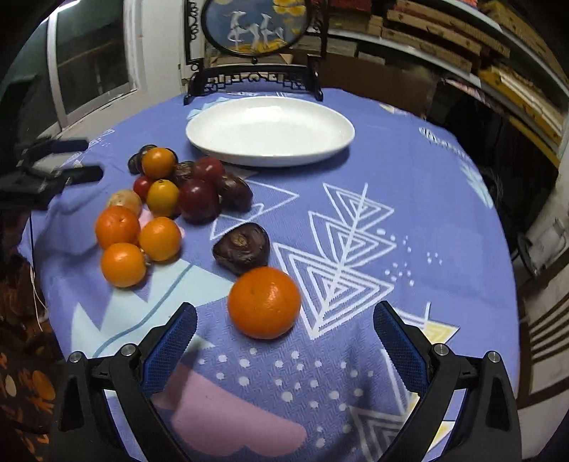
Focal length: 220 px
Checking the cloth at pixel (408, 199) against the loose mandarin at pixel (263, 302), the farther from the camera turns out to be the cloth.
